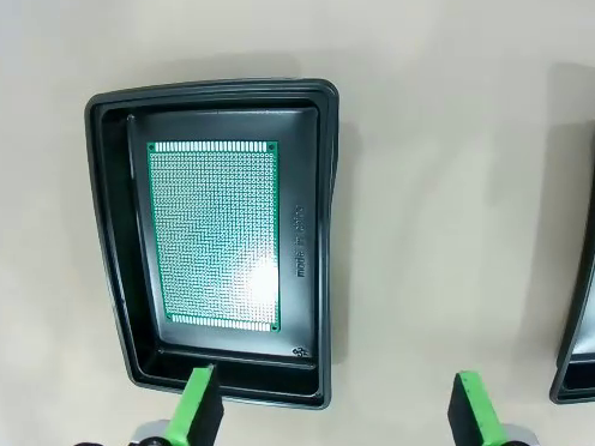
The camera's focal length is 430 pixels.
(1) What's the distance from my viewpoint to pixel (x=35, y=293)? Answer in a sentence.
Solution: That's 300 millimeters.
(2) Which one is farther, camera-wise: pixel (x=194, y=61) or the loaded tray at pixel (x=304, y=355)? Tell me briefly.
Solution: The loaded tray at pixel (x=304, y=355).
(3) what is distance of pixel (x=60, y=101) to the camera
Tell me briefly.
Solution: About 250 millimeters.
(4) How far apart, point to point, are the loaded tray at pixel (x=304, y=355) and pixel (x=59, y=420)? Answer in a sentence.
Solution: It comes to 269 millimeters.
(5) State how much farther from the camera pixel (x=59, y=420) is than pixel (x=433, y=215). Answer in a sentence.
Solution: Depth difference is 109 millimeters.
(6) Say how far pixel (x=194, y=61) is from pixel (x=35, y=293). Tell me briefly.
Solution: Close to 222 millimeters.
(7) Work out how far pixel (x=60, y=101) is from pixel (x=433, y=215). Tell me briefly.
Solution: Straight line: 248 millimeters.
(8) Please tell me the depth of pixel (x=127, y=329) as seen from the camera. Tell me briefly.
Solution: Roughly 262 millimeters from the viewpoint.
